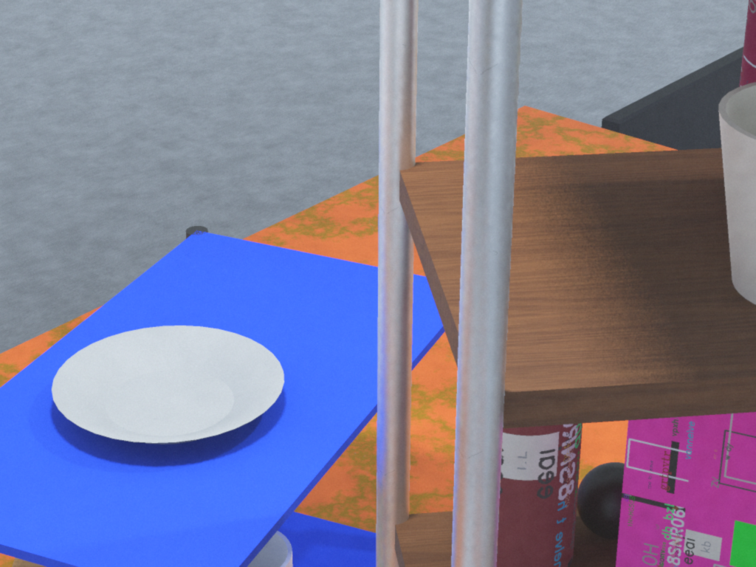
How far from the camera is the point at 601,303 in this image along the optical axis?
0.736m

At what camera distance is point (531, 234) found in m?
0.797

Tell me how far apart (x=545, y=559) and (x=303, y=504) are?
1.683ft

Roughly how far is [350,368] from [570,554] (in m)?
0.243

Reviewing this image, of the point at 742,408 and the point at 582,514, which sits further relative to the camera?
the point at 582,514

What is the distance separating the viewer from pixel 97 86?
182.26 inches

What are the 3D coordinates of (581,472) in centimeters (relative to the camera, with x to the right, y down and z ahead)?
(17.1, 15.9, 143.3)

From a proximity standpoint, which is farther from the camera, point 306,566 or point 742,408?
point 306,566

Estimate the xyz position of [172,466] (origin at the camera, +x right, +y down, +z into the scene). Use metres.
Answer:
(-0.121, 0.108, 1.001)

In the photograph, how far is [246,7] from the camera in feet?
17.220

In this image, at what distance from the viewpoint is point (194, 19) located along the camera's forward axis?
5138 mm

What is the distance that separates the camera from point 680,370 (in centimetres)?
68.5

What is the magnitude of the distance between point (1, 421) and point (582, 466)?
22.44 inches

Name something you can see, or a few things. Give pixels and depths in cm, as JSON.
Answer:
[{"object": "plate", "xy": [167, 384], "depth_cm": 107.8}]

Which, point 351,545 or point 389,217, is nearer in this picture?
point 389,217

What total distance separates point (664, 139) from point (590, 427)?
1302 millimetres

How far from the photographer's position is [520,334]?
27.97 inches

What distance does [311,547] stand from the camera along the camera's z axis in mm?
1326
